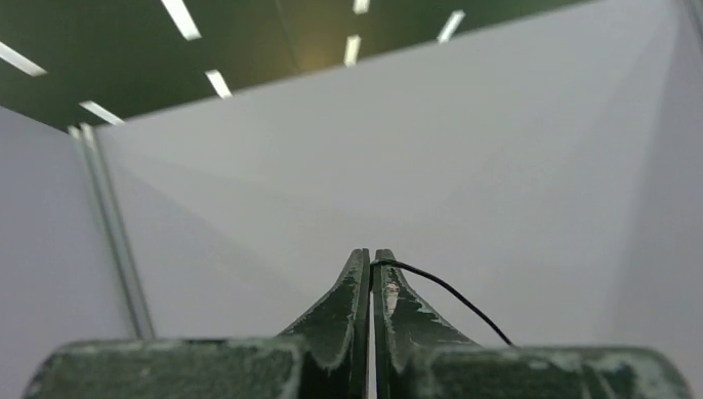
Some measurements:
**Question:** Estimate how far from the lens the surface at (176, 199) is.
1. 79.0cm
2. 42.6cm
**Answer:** 1.

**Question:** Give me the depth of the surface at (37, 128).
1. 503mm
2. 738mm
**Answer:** 2.

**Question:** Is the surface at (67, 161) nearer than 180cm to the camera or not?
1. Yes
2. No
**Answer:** 1.

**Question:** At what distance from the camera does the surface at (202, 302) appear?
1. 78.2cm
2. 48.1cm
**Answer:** 1.

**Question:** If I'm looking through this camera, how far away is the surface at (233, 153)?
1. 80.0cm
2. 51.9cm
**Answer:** 1.

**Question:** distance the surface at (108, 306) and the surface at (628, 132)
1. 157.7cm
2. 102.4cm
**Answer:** 2.

